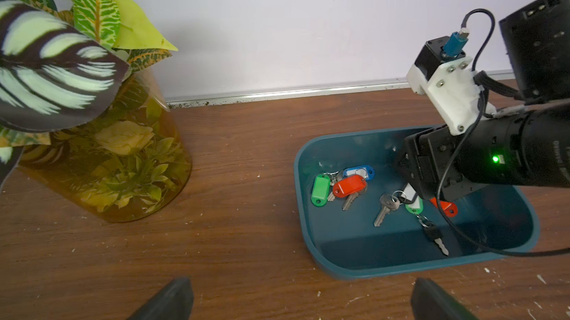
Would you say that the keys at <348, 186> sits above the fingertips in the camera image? Yes.
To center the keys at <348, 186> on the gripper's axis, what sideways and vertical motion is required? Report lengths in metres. Go 0.073 m to the right and 0.099 m down.
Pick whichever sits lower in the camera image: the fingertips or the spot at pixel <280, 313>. In the camera image, the spot at pixel <280, 313> appears lower than the fingertips.
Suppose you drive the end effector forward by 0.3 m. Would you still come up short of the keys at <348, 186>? no
